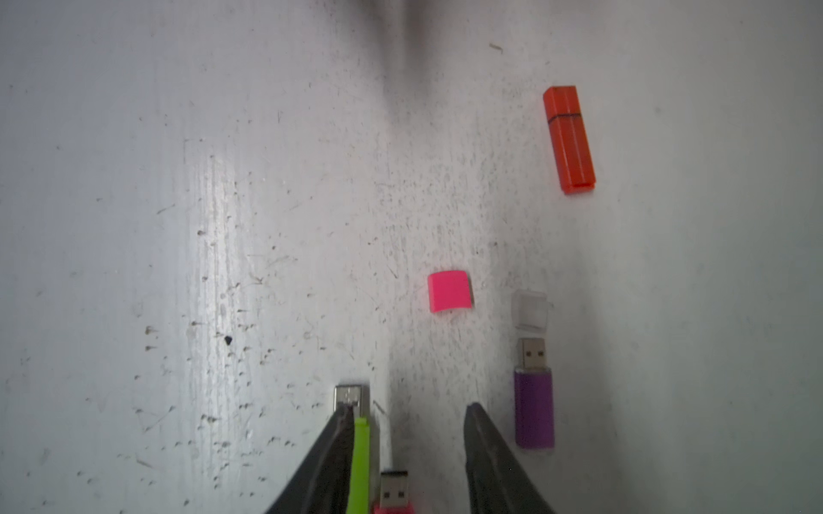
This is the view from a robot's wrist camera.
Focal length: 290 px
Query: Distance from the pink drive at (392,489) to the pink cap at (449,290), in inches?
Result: Roughly 3.2 in in a straight line.
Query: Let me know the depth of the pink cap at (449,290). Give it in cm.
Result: Depth: 13.4 cm.
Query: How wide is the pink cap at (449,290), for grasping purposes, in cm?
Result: Looks like 2.0 cm.
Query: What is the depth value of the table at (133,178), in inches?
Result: It's 5.0 in away.
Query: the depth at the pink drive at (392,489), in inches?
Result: Depth: 4.8 in.
